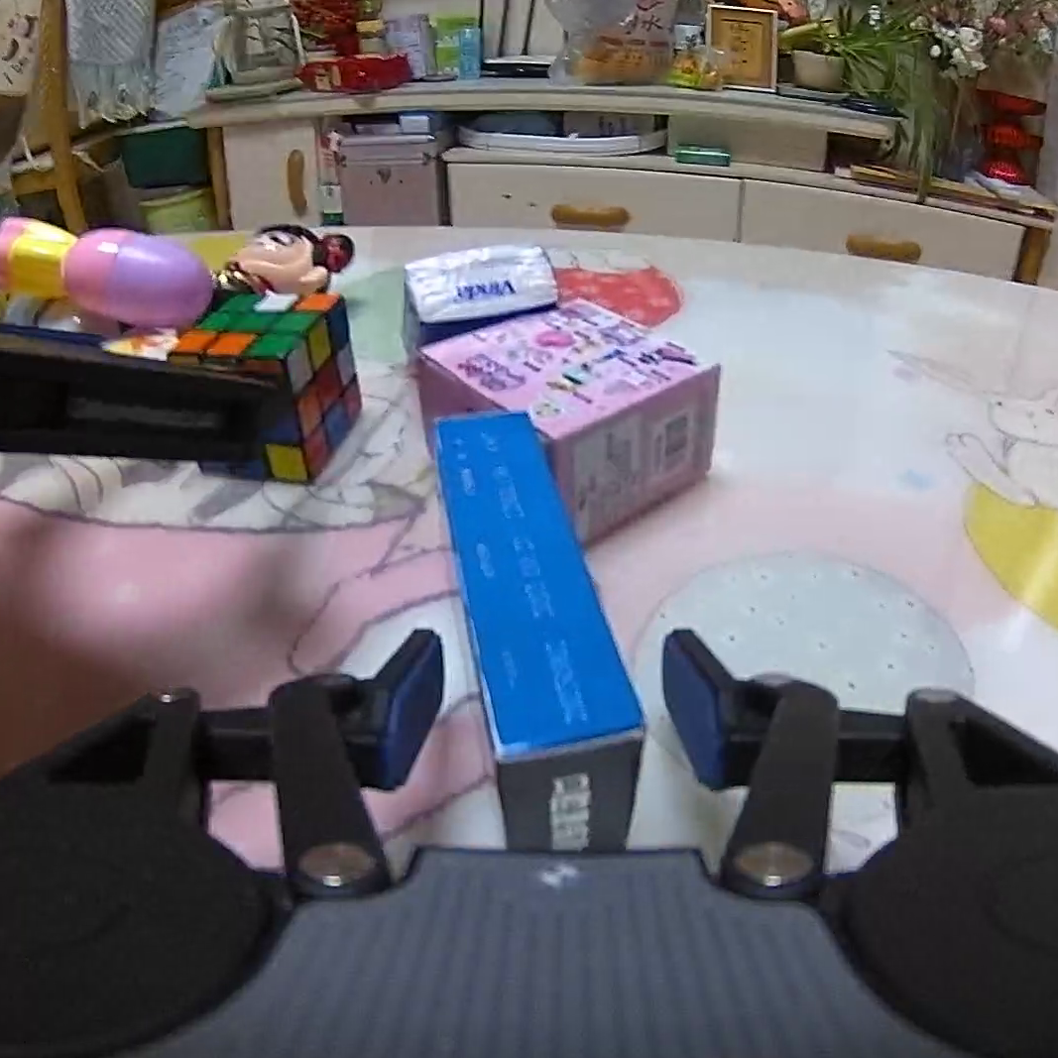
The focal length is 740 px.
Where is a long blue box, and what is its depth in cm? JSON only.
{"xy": [564, 715], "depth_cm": 10.8}
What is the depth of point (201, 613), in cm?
19.2
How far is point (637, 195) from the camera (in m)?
1.188
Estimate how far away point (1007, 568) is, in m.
0.203
